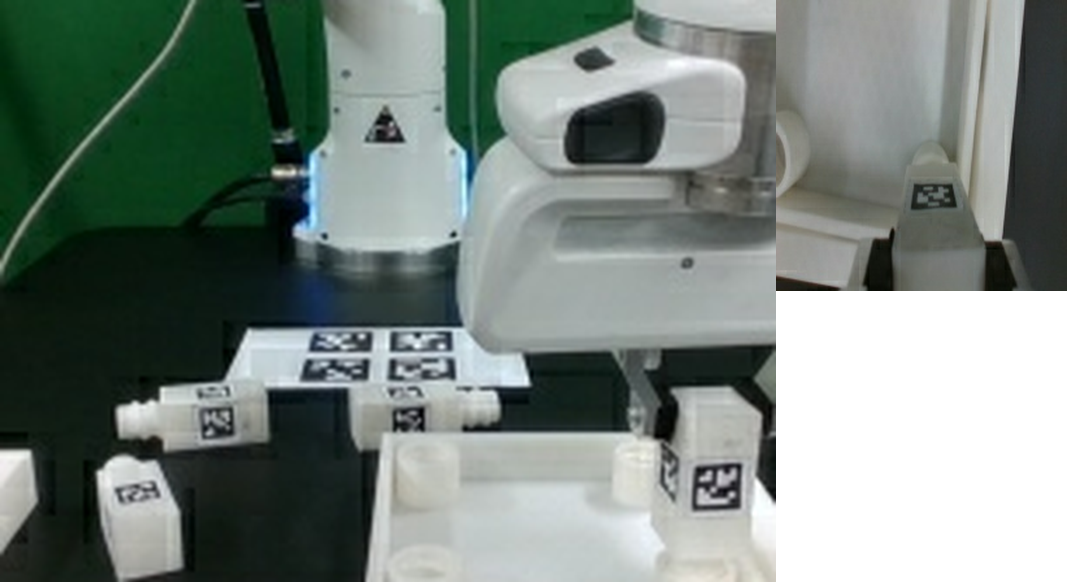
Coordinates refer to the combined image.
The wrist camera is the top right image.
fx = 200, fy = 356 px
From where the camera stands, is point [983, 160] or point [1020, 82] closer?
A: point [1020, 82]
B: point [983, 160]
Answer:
B
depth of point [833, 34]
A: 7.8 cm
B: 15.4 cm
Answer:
B
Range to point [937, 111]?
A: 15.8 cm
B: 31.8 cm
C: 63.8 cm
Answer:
A
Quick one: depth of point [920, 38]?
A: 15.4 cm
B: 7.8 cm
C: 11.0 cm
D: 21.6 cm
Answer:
A
